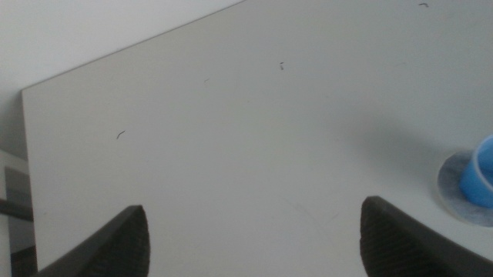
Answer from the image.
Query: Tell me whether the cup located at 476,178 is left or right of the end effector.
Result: right
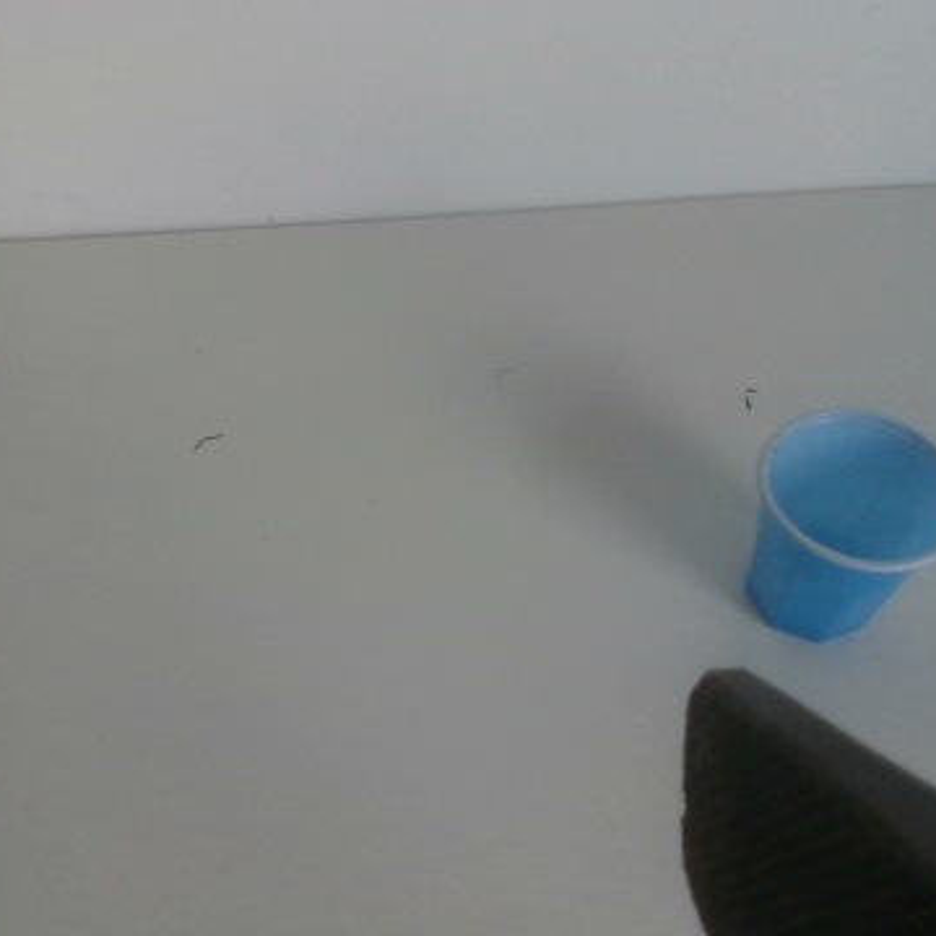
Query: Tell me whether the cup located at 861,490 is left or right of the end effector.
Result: right
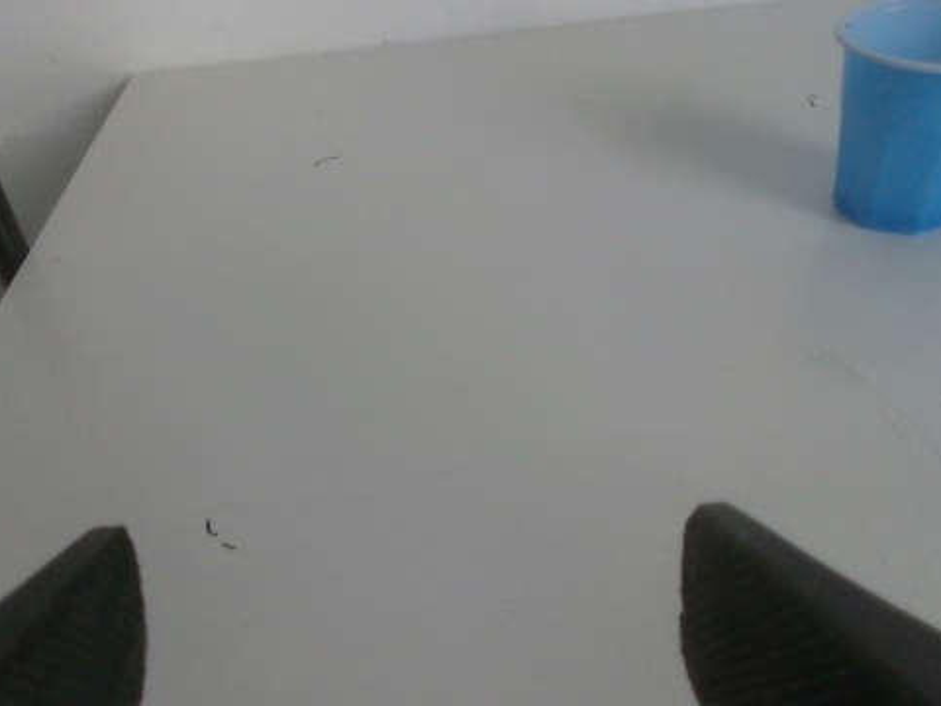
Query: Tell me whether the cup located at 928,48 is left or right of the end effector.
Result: right
